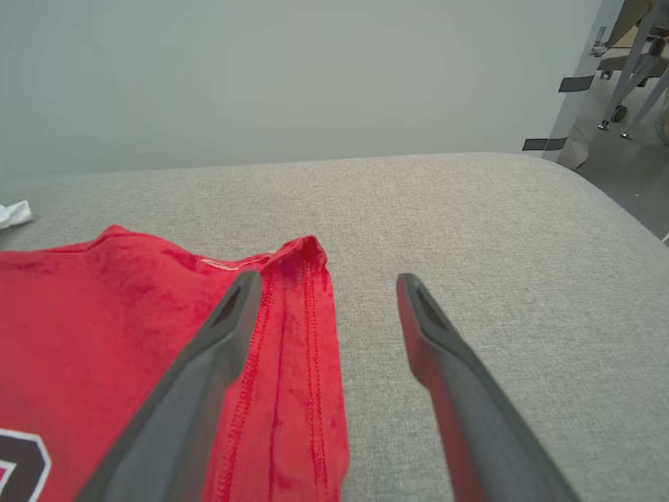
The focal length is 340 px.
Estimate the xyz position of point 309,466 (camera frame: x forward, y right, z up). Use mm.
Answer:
(144, -11, -92)

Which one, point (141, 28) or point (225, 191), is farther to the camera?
point (141, 28)

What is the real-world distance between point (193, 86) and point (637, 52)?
169.0 cm

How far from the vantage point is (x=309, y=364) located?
0.181 meters

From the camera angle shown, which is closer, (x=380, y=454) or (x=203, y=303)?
(x=380, y=454)

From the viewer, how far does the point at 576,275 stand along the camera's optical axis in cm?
24.4

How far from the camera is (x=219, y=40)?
1.463ft

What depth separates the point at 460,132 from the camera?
55.4cm

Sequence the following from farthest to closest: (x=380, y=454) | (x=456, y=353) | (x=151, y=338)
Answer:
(x=151, y=338) > (x=380, y=454) > (x=456, y=353)

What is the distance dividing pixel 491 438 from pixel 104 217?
32.8 centimetres

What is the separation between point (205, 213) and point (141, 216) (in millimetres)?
57

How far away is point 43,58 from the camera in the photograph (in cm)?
43.6

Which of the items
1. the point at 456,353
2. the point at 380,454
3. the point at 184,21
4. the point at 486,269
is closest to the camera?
the point at 456,353

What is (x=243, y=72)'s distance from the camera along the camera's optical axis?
1.559 feet

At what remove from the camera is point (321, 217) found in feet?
0.938

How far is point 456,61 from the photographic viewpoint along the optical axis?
482 millimetres

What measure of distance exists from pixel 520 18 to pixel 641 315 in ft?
1.367

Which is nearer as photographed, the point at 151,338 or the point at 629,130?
the point at 151,338

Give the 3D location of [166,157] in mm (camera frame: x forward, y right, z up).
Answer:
(553, -281, 156)

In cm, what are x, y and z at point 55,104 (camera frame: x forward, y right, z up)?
(48.0, -42.1, 22.2)

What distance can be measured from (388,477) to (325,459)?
0.028 m

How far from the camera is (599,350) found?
19.8cm

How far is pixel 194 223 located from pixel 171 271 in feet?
0.289
